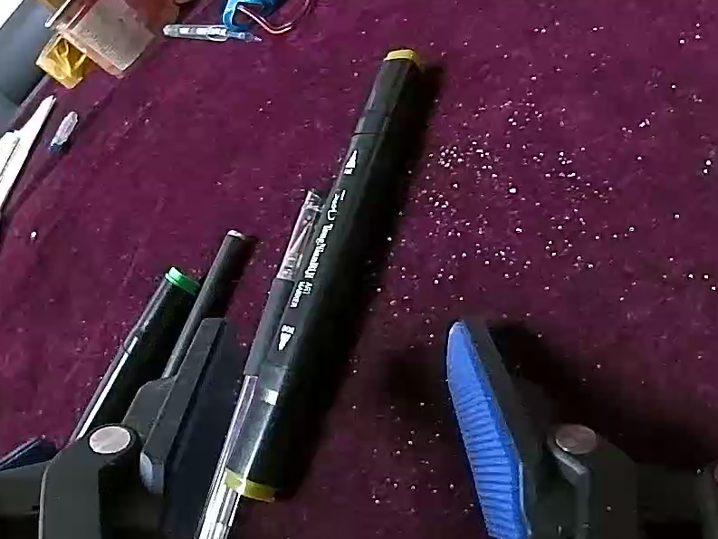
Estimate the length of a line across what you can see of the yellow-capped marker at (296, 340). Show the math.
Physical size ≈ 2.6 cm
Edge pixels: (259, 328), (345, 357)
Apparent size = √((345 − 259)² + (357 − 328)²) = 91 px
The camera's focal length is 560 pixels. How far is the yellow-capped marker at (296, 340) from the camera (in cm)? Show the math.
Depth = focal length × physical size / apparent size = 560 × 2.6 / 91 = 16.0 cm
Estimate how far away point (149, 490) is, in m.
0.074
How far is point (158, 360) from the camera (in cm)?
19.6
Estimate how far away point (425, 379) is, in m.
0.130
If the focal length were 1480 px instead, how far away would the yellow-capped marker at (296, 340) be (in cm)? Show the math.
Depth = focal length × physical size / apparent size = 1480 × 2.6 / 91 = 42.3 cm
